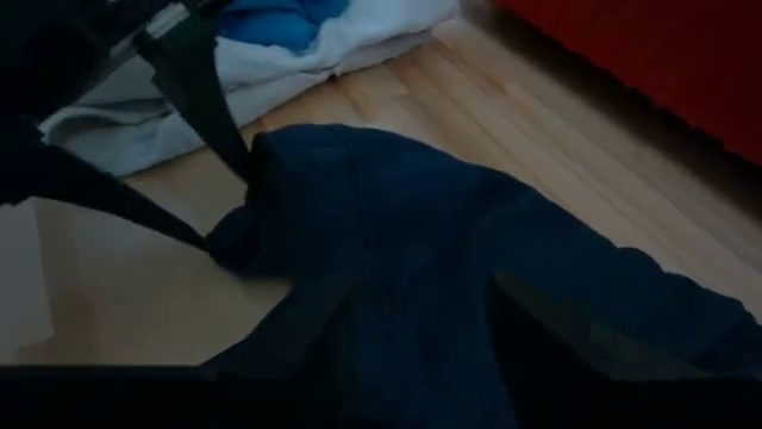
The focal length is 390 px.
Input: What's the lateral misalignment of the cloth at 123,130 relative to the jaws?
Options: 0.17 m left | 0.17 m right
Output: 0.17 m left
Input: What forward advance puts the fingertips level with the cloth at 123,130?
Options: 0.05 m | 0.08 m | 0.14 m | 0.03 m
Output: 0.14 m
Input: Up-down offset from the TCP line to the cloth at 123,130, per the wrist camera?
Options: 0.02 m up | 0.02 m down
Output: 0.02 m up
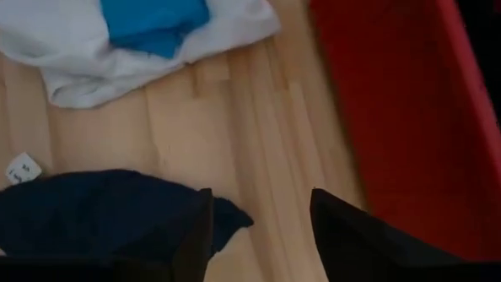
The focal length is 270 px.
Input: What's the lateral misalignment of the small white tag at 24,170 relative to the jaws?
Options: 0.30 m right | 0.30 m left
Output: 0.30 m left
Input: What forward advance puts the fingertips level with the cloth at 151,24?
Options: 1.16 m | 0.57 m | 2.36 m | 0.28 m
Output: 0.28 m
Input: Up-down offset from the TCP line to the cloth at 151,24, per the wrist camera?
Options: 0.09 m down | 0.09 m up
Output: 0.09 m up
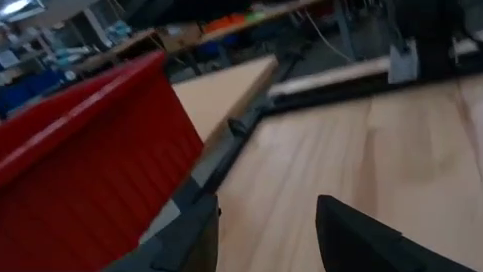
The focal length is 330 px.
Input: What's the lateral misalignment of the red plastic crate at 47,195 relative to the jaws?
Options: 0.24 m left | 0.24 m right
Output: 0.24 m left
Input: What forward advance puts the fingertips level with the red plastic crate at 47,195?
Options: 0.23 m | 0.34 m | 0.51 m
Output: 0.23 m
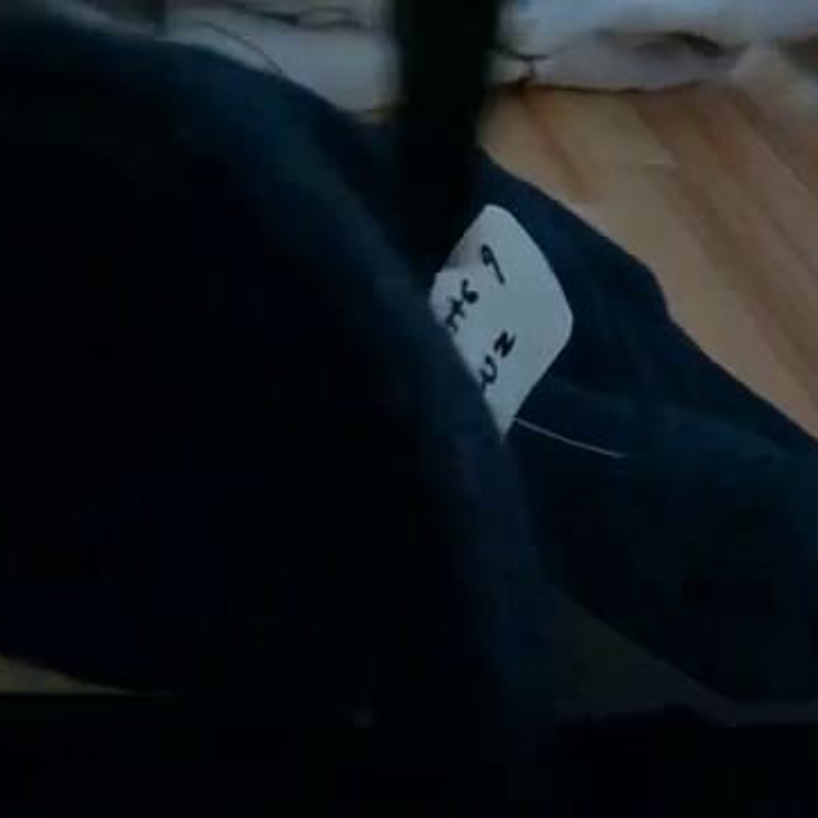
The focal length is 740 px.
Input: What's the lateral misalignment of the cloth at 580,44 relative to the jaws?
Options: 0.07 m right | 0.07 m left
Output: 0.07 m right
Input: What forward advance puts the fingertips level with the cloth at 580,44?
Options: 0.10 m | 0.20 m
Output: 0.20 m
